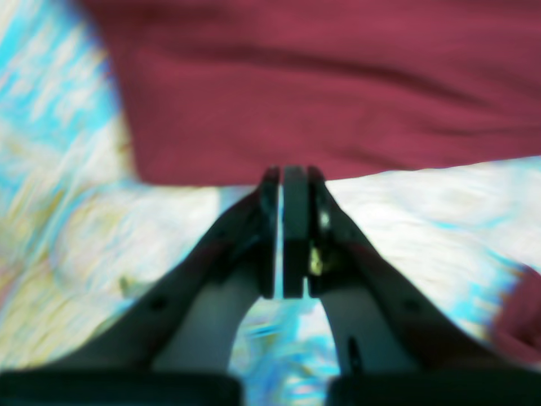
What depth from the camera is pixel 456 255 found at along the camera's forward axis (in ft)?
0.687

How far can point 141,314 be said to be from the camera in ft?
0.203

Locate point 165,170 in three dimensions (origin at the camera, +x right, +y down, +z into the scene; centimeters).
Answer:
(-7.3, -2.3, 21.9)

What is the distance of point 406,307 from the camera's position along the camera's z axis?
0.199 feet

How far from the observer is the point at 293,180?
0.101 meters

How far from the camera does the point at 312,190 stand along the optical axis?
9.9 centimetres

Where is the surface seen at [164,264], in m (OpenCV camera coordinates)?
(-0.075, 0.043, 0.222)

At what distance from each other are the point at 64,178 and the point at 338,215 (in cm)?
21.2

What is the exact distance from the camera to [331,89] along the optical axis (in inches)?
8.19

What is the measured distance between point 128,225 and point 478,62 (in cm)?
26.9

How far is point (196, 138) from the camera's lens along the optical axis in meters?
0.217

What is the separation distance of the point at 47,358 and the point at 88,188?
0.422 feet

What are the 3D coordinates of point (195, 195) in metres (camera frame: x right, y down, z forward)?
(-0.052, -0.005, 0.219)

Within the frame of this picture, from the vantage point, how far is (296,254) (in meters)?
0.094

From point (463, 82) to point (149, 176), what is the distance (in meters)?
0.228

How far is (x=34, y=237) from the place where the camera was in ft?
0.747

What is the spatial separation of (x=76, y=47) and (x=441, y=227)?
284 millimetres

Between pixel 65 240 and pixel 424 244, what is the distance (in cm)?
25.6
